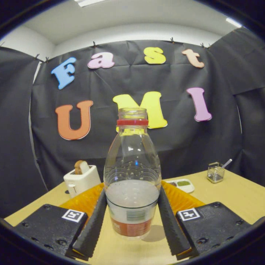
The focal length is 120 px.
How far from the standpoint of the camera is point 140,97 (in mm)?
825

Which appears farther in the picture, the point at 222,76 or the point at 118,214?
the point at 222,76

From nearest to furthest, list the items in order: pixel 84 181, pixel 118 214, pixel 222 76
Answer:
pixel 118 214 < pixel 84 181 < pixel 222 76

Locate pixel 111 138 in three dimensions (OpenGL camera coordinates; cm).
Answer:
(-14.0, -4.6, -78.8)

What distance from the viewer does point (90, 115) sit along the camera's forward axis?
81.0cm

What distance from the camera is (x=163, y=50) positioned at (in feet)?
2.798

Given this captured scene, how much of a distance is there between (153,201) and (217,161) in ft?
3.213

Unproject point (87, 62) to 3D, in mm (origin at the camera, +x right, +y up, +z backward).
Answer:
(-394, 729, -848)

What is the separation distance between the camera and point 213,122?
2.616 ft

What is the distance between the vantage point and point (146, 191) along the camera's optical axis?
0.314 feet

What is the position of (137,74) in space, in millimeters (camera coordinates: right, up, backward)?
(43, 514, -839)

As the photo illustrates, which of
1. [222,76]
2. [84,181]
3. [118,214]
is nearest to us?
[118,214]

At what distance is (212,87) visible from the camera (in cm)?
80.9

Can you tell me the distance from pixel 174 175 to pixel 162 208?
0.783 m

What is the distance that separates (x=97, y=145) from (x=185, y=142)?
23.96 inches

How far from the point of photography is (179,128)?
0.792 m

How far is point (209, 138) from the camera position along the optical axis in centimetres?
79.2

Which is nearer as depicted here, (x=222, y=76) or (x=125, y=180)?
(x=125, y=180)

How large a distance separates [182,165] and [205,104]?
0.572m

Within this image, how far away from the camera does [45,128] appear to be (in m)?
0.781

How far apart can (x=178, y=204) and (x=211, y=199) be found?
1.569 ft

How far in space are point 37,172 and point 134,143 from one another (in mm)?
1053

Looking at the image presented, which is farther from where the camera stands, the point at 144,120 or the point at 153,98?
the point at 153,98
